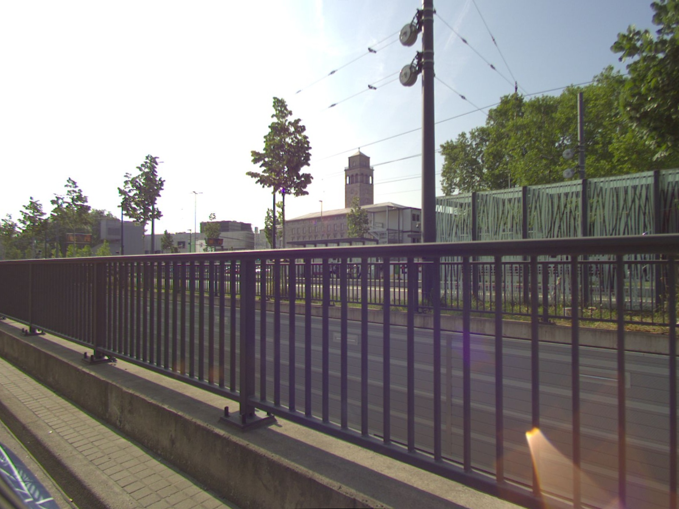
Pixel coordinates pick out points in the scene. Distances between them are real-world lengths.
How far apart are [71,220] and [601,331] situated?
1147 inches

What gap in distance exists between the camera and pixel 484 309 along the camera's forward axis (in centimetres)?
816

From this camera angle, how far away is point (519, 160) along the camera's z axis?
42.8 m

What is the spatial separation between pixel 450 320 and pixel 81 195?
26.5 metres

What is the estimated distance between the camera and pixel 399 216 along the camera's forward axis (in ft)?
173

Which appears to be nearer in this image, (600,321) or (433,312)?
(600,321)

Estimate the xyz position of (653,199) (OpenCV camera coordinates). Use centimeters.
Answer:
(593, -102, 790)

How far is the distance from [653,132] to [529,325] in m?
3.51

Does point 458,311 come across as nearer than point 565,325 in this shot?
No

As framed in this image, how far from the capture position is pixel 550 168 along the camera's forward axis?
130ft

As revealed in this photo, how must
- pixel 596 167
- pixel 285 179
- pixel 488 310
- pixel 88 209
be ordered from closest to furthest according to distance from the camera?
pixel 488 310 < pixel 285 179 < pixel 88 209 < pixel 596 167

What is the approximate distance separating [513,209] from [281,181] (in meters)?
6.83

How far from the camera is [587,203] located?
8502 millimetres

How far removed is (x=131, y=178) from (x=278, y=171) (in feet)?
36.2

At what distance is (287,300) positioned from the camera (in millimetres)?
12465

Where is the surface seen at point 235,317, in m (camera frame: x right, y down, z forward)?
(-2.97, 1.75, 12.24)

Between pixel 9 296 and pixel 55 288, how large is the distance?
2.40m

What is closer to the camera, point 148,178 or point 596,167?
point 148,178

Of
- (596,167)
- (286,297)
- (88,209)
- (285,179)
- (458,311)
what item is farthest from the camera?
(596,167)

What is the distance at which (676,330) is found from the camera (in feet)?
18.9

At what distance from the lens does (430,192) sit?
9.98 metres

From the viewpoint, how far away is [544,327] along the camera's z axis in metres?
6.68

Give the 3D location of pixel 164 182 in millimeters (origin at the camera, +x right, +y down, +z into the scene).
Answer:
(-8486, -3414, 20689)
